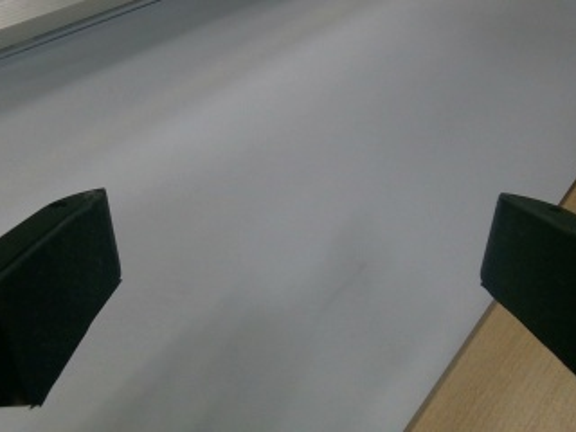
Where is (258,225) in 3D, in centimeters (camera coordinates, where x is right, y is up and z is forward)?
(-1.2, -0.4, 16.1)

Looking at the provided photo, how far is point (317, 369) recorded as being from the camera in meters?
0.132

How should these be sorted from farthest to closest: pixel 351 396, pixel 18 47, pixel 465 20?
pixel 465 20
pixel 18 47
pixel 351 396

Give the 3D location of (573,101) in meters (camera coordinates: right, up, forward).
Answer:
(0.168, 0.068, 0.236)

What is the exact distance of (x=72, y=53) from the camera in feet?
0.690

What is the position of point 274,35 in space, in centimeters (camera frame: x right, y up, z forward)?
(-0.9, 11.1, 24.0)

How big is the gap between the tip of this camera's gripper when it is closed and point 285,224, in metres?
0.052

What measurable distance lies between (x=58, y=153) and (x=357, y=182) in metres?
0.135

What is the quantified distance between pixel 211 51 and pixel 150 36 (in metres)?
0.038

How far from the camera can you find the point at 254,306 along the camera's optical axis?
14.1cm

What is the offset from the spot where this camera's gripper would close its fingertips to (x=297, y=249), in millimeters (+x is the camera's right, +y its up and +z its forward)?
(-2, -11, 46)

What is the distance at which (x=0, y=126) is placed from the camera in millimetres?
175

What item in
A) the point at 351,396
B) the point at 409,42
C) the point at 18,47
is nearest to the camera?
the point at 351,396

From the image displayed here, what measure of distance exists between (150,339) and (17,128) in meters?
0.123

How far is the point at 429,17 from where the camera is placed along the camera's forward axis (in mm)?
271

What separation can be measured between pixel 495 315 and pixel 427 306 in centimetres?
2.7

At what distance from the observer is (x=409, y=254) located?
162mm

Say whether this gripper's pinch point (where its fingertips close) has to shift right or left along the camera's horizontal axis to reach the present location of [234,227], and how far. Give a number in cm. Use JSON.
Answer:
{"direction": "left", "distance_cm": 2.8}

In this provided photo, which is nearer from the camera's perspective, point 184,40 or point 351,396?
point 351,396

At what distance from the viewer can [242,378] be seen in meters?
0.127

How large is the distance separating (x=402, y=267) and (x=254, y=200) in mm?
67

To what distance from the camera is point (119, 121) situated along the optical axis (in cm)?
18.6

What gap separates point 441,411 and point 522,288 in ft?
0.226

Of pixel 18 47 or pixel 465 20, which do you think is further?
pixel 465 20

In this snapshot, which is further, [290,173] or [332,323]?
[290,173]

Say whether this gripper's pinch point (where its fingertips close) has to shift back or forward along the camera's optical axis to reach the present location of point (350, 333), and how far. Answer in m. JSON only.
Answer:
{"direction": "forward", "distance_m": 0.028}

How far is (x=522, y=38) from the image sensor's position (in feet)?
0.881
